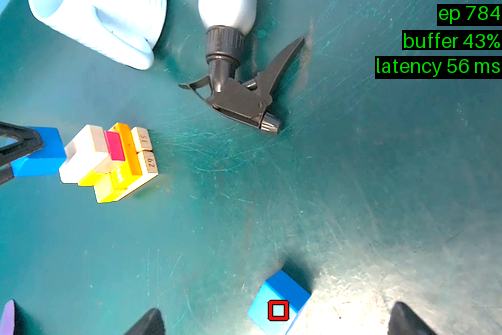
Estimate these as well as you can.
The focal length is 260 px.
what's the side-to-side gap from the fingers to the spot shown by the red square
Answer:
0.8 cm to the right to line up with the spot shown by the red square.
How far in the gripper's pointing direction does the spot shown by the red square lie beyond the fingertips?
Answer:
5.8 cm ahead.
